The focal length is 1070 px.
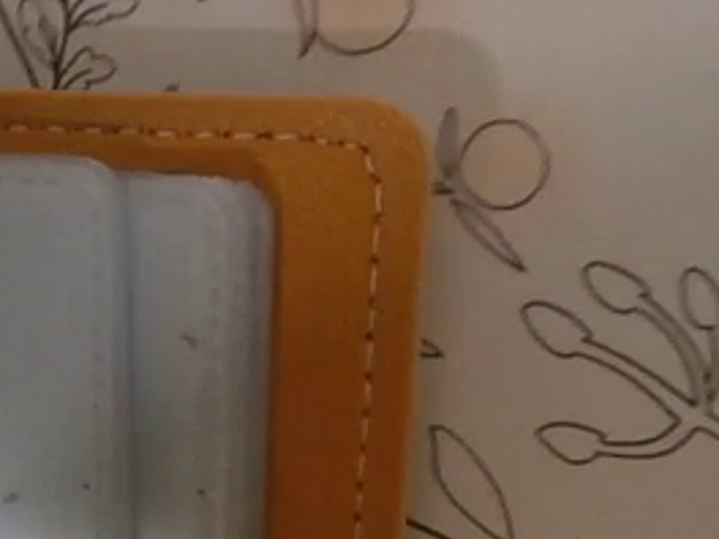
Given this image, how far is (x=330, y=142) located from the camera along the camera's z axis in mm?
84

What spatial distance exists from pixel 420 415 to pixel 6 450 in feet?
0.111

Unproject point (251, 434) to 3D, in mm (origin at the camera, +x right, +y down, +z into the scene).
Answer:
(-9, 13, 84)

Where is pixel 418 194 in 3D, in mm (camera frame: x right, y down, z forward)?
(4, -6, 85)

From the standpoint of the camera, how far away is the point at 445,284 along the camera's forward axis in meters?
0.086

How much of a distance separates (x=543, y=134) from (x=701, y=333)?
1.9 cm

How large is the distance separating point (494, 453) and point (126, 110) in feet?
0.134

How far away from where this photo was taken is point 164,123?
0.284 feet

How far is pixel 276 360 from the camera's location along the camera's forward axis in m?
0.085

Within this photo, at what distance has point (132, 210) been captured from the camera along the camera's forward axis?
83 mm

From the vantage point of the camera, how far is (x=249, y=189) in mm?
84

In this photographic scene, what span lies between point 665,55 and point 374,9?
22 mm

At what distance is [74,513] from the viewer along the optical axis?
0.083m

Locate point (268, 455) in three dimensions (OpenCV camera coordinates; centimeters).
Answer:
(-0.7, 1.5, 8.6)

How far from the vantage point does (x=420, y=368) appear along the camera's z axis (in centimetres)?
8.7

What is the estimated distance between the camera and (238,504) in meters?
0.084

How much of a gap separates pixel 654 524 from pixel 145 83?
0.055 metres

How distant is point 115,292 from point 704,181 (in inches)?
1.77
